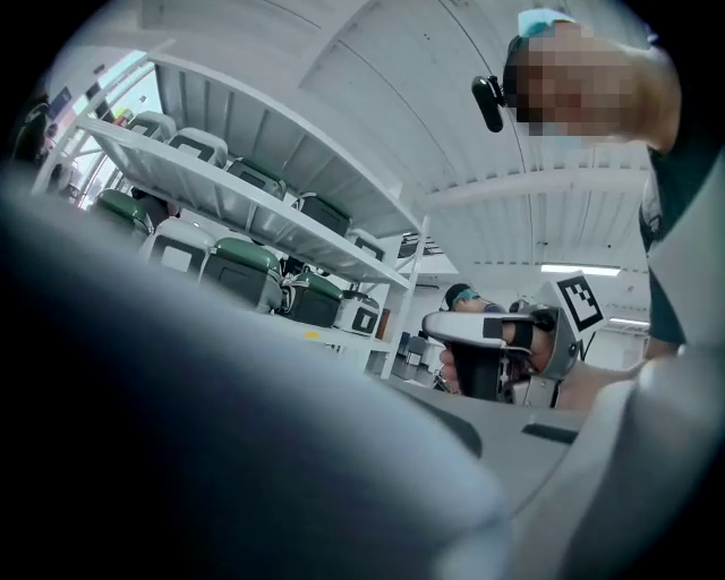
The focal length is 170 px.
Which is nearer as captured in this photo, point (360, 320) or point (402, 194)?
point (360, 320)

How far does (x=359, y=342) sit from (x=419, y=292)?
442.1 centimetres

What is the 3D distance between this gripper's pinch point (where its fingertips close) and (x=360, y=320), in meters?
0.85

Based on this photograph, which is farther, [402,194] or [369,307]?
[402,194]

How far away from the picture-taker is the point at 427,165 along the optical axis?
5.161ft

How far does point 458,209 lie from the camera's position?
6.615 feet

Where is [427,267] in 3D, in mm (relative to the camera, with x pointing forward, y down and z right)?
(3753, -547, 1437)

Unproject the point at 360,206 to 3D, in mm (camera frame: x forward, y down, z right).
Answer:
(1078, -572, -25)

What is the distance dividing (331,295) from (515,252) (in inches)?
124.38

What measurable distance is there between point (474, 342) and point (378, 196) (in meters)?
0.99

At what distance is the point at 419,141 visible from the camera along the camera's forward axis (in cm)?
131.9

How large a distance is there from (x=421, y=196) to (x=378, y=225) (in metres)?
1.28

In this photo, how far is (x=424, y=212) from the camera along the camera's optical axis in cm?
208.4

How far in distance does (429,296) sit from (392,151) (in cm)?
386.1

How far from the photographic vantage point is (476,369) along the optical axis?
0.13 m

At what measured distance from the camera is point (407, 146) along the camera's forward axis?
1426 millimetres

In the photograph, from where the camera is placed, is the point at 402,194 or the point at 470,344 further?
the point at 402,194

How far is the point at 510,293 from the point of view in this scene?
133.89 inches

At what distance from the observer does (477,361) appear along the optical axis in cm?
13.6

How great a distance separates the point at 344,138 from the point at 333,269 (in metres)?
1.24

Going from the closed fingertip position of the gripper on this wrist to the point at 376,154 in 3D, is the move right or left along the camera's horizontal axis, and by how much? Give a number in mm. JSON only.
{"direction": "right", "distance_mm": 112}

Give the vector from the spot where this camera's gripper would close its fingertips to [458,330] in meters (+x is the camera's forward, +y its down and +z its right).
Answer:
(0.035, -0.018, 0.078)

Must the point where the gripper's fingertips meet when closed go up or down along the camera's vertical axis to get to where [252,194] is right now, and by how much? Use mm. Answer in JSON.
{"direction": "up", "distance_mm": 363}

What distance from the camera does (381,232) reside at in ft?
4.35

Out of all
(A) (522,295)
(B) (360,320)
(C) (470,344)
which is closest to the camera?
(C) (470,344)

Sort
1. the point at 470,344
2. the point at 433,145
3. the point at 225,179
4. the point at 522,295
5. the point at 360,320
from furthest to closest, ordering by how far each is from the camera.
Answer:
the point at 522,295 > the point at 433,145 > the point at 360,320 > the point at 225,179 > the point at 470,344

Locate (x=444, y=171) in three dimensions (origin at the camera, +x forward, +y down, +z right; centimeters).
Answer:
(156.2, -133.0, 88.2)
